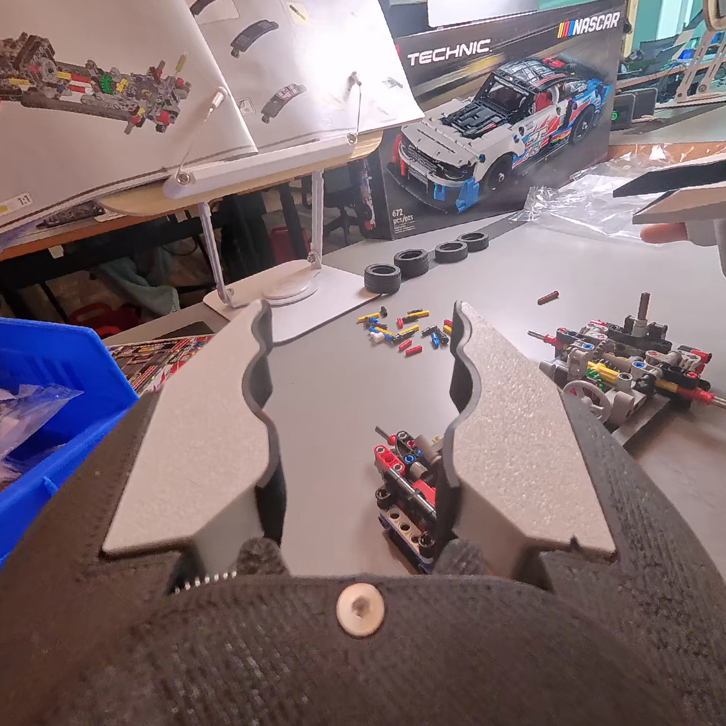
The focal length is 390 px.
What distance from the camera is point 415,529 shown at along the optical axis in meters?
0.192

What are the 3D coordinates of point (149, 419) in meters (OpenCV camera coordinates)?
(-0.045, 0.011, 0.084)

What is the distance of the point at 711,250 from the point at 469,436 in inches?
19.60

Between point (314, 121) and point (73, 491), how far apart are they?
433 mm

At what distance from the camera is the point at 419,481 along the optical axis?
7.98 inches

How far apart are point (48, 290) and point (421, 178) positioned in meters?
2.340

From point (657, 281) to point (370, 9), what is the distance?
457 millimetres

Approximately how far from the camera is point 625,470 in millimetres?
75

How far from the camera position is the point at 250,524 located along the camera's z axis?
0.234 ft

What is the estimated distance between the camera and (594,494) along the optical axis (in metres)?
0.070

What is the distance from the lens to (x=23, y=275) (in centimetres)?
132.6

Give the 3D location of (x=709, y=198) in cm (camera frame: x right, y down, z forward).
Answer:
(18.8, -9.0, 20.8)

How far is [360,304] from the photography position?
442 mm

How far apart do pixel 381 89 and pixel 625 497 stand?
53.4 centimetres

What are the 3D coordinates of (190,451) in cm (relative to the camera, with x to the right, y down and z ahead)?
(-3.3, 1.7, 7.7)

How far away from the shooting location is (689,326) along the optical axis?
31.3 centimetres

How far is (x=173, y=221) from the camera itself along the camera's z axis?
1577mm

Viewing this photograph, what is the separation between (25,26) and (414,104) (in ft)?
1.287
